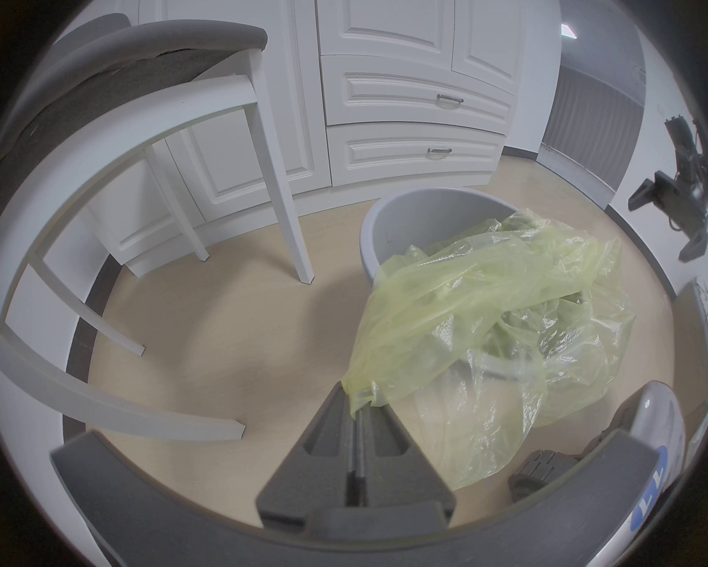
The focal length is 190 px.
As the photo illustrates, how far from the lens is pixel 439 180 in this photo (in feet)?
2.19

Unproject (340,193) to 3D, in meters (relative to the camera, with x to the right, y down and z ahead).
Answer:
(-0.043, -0.296, 0.586)

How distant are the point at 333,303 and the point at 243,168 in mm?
425

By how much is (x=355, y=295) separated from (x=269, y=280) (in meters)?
0.21

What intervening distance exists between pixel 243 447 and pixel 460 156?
103.9 cm

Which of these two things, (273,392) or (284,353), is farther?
(284,353)

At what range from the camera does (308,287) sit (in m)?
0.42

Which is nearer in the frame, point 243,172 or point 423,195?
point 423,195

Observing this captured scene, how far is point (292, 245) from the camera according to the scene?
1.115ft

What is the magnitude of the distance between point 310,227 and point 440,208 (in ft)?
1.37

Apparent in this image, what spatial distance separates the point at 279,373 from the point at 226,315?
194mm

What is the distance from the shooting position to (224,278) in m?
0.45

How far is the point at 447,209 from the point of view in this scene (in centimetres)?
22.9

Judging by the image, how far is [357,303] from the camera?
1.286 feet

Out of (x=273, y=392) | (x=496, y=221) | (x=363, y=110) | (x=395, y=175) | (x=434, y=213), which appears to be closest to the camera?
(x=496, y=221)

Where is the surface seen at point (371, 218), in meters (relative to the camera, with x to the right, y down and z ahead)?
(0.016, -0.059, 0.168)

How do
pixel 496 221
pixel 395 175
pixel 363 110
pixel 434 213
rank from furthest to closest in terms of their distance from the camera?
pixel 395 175, pixel 363 110, pixel 434 213, pixel 496 221

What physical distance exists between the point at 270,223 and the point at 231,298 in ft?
0.94

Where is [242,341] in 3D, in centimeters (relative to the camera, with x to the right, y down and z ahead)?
(-22.5, 11.5, 34.4)

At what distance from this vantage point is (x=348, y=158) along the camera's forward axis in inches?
19.71

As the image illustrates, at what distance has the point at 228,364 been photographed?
0.31 meters

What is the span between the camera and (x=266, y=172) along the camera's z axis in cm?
23.0

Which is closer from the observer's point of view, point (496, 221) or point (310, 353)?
point (496, 221)
